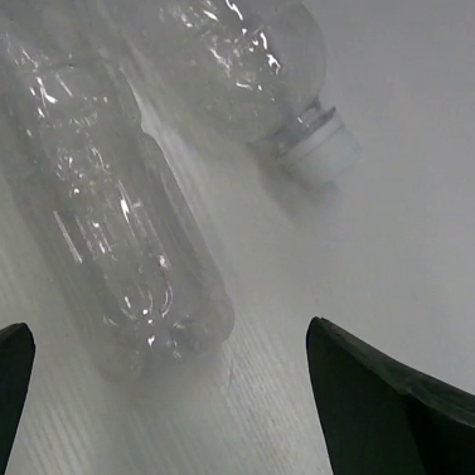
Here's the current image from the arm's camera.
<question>With respect to the bottle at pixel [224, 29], is the cap at pixel [330, 150] on the right or the left as seen in the photo?</question>
<answer>right</answer>
<question>As the frame is displayed, does the bottle sit down or up from the cap at pixel [330, 150]?</question>
<answer>up</answer>
